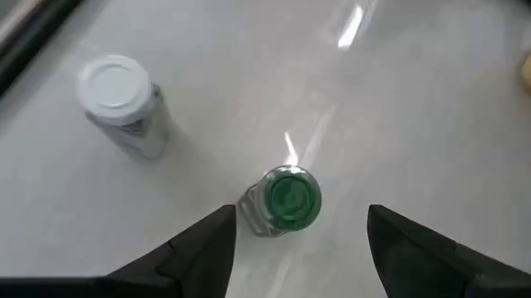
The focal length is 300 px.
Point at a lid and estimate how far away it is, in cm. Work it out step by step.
Pixel: (113, 77)
Edges: (115, 55), (115, 124)
Size in pixels = 124 − 55 = 69 px
True size ≈ 4.4 cm
Distance = focal length × true size / size in pixels = 300 × 4.4 / 69 = 19.1 cm
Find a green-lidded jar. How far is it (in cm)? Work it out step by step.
Pixel: (279, 203)
Edges: (264, 176), (300, 229)
Size in pixels = √((300 − 264)² + (229 − 176)²) = 64 px
True size ≈ 4.1 cm
Distance = focal length × true size / size in pixels = 300 × 4.1 / 64 = 19.2 cm
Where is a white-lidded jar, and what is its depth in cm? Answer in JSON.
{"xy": [120, 96], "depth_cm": 18.6}
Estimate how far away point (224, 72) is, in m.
0.320
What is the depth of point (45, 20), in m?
0.283
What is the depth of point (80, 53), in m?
0.291
